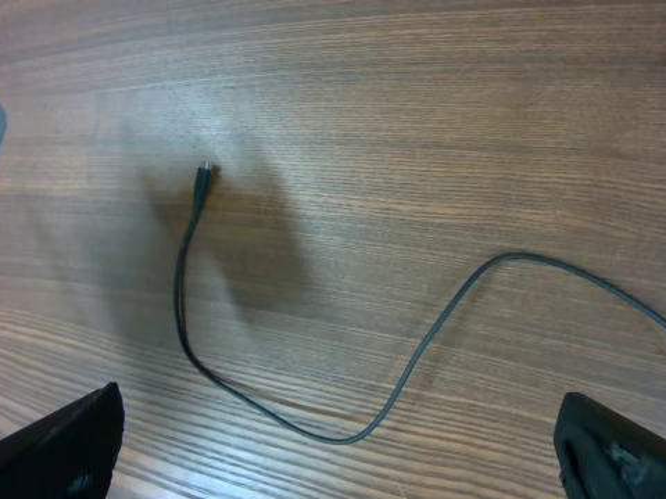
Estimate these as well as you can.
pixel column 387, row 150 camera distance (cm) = 33
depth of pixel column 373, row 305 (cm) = 33
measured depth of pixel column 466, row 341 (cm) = 30
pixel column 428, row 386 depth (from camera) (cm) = 31
